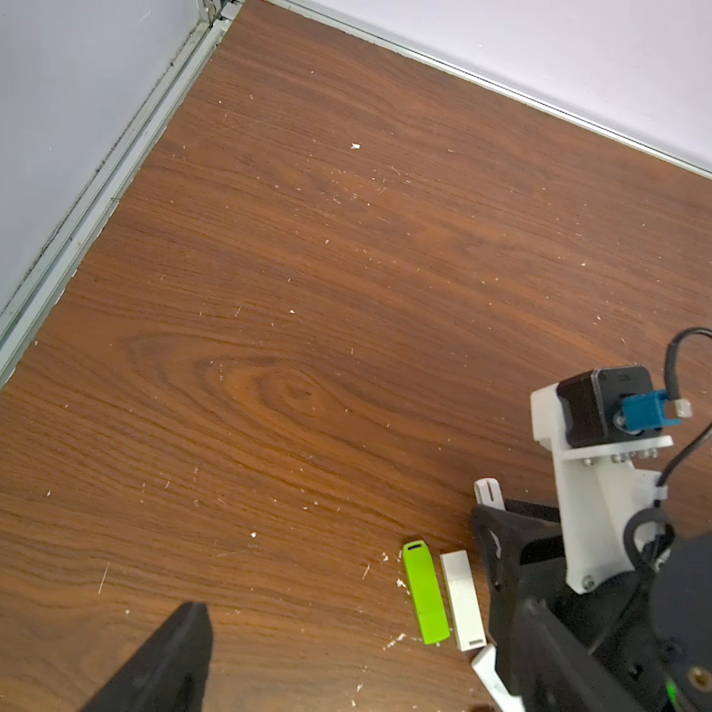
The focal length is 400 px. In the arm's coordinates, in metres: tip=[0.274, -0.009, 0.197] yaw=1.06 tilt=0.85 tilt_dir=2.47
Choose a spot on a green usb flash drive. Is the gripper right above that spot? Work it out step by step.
Green usb flash drive: at (417, 555)
Going straight down, the gripper lands at: (315, 562)
Offset right in the picture ≈ 0.067 m
Offset up in the picture ≈ 0.004 m
Picture right, in the arm's axes = (cos(yaw), sin(yaw)) = (cos(1.06), sin(1.06)) = (0.489, 0.872)
Picture up, in the arm's axes = (-sin(yaw), cos(yaw)) = (-0.872, 0.489)
Move = offset right * picture right + offset up * picture up = 0.067 * (0.489, 0.872) + 0.004 * (-0.872, 0.489) = (0.029, 0.060) m
Target = tip + move = (0.274, -0.009) + (0.029, 0.060) = (0.303, 0.051) m
Distance to move = sqrt(0.029^2 + 0.060^2) = 0.067 m
Lined up (within 0.02 m)? 0.067 >= 0.02, so no
